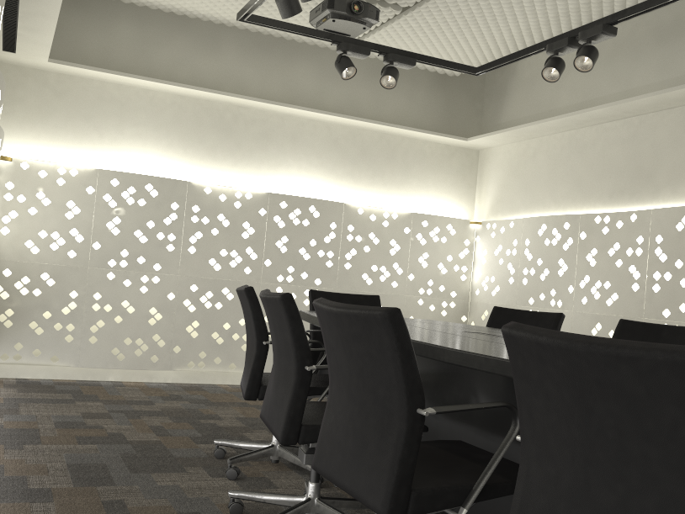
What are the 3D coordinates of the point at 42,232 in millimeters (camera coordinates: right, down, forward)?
(-1969, -160, 4851)

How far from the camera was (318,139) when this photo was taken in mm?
5673

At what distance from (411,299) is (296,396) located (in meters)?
3.73

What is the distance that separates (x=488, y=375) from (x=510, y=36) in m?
3.22

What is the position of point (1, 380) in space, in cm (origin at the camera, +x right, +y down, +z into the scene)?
(-214, 78, 464)

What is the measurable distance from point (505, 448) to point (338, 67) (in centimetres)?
270

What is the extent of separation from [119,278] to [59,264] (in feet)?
1.30

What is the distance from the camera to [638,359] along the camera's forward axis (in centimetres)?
105

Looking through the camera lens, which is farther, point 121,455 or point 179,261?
point 179,261

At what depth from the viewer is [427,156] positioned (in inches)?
239

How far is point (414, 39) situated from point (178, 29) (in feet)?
5.41

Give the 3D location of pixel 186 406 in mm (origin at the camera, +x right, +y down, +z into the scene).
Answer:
(-915, 878, 4350)

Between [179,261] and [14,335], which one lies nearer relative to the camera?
[14,335]

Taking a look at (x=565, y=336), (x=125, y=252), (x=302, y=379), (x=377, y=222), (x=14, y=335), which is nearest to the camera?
(x=565, y=336)

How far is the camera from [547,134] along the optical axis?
5469 mm

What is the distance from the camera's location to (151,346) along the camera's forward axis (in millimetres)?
5002

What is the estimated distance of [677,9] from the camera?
4.55m

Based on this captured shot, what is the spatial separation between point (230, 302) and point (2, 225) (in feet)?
5.11

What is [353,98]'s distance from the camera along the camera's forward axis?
5.79m

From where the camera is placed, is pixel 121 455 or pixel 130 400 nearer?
pixel 121 455

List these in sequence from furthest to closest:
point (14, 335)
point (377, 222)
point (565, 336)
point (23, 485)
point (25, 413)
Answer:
1. point (377, 222)
2. point (14, 335)
3. point (25, 413)
4. point (23, 485)
5. point (565, 336)

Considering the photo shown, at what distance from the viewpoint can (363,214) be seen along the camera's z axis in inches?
224

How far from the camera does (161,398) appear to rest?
179 inches
